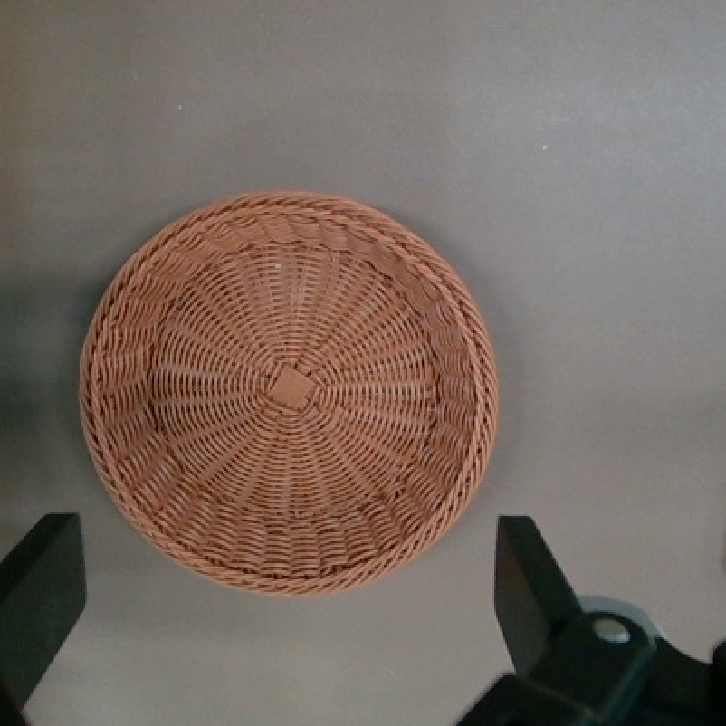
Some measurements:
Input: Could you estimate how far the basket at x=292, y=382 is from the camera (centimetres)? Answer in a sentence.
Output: From the viewpoint of this photo, the basket at x=292, y=382 is 52.6 centimetres away.
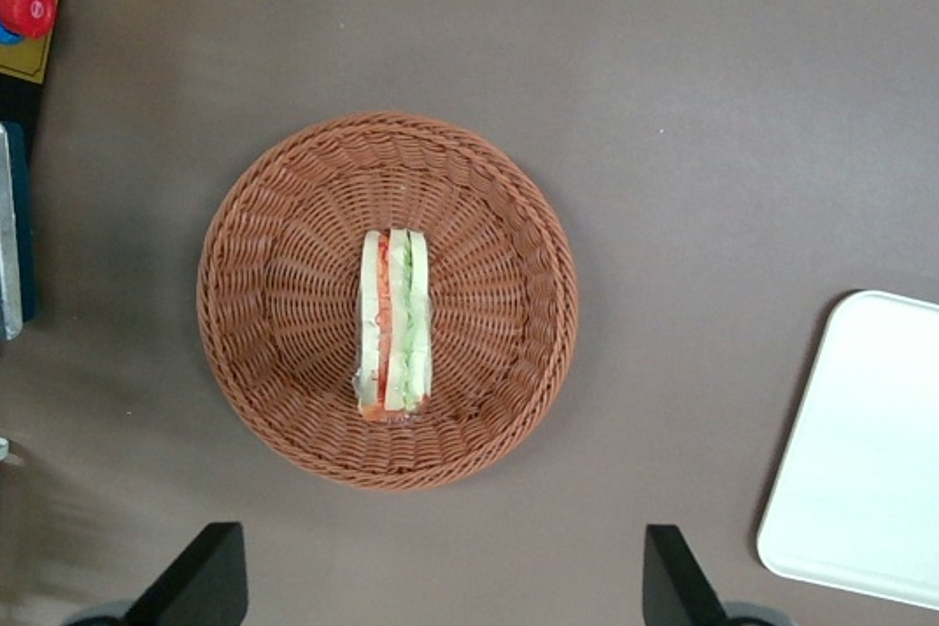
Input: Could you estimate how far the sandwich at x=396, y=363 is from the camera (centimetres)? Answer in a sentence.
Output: From the viewpoint of this photo, the sandwich at x=396, y=363 is 47.2 centimetres away.
